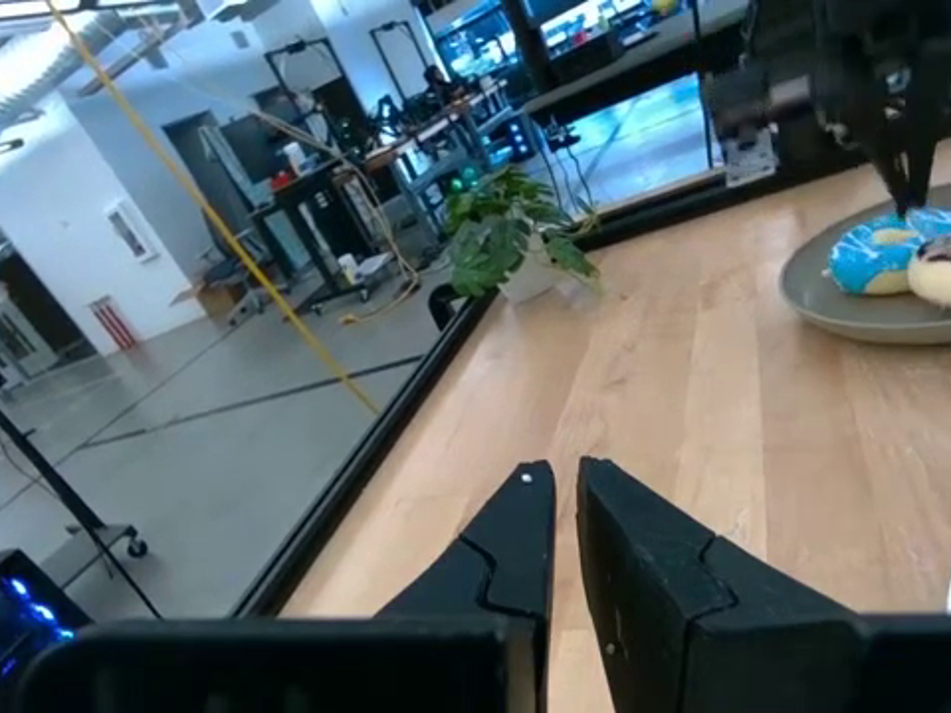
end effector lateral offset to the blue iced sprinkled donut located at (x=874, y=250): 228 mm right
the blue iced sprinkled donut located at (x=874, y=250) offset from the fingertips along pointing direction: 310 mm
